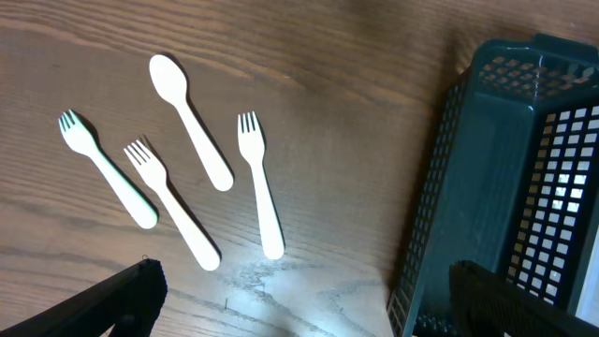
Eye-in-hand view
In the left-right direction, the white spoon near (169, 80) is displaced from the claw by 14.2 cm left.
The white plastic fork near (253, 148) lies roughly 24.1 cm from the fingertips.
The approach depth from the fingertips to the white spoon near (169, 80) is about 26.3 cm.
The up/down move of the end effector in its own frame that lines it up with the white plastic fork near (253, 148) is 5.1 cm down.
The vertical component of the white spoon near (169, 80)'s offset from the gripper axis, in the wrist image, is 1.5 cm up.
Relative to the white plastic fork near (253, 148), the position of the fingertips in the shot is lower.
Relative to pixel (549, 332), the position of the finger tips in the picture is higher.
